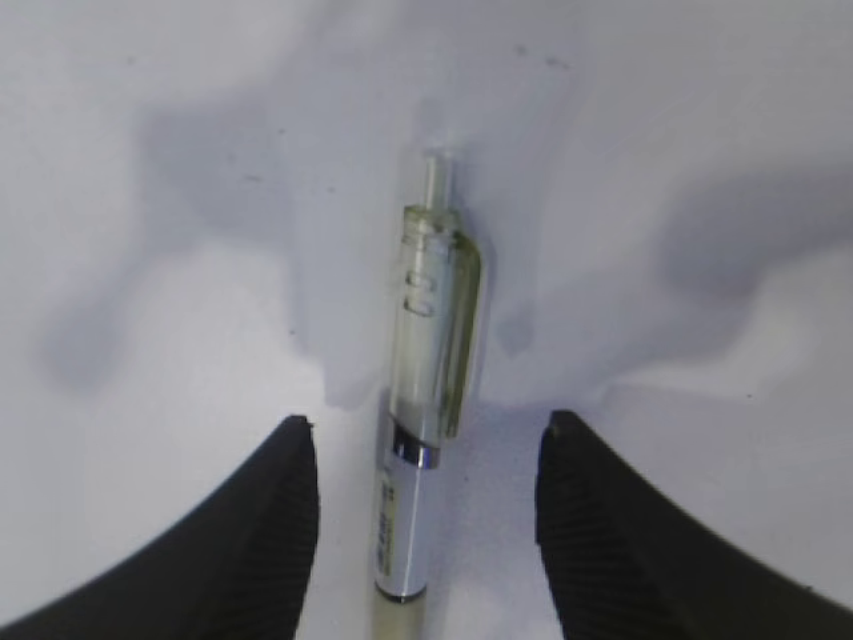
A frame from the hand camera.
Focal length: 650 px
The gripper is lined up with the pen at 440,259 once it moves 0.1 in to the right and 1.1 in up.
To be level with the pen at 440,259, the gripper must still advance 0.5 in.
